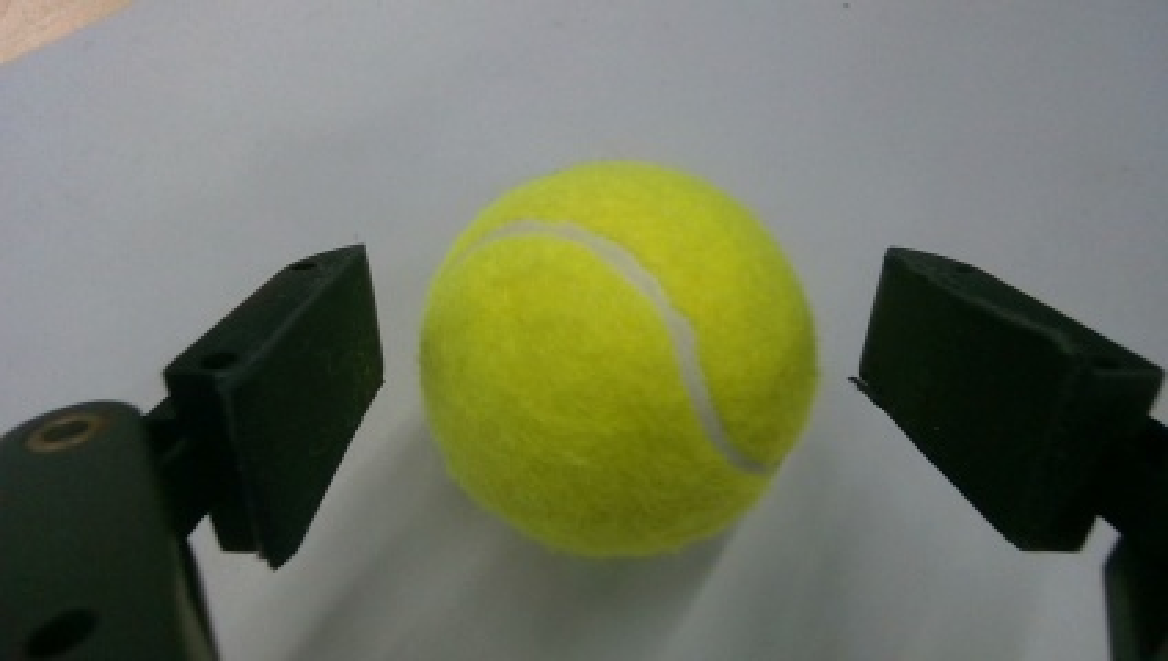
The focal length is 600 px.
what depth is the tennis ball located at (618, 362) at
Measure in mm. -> 74 mm
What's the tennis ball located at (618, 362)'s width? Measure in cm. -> 5.9 cm
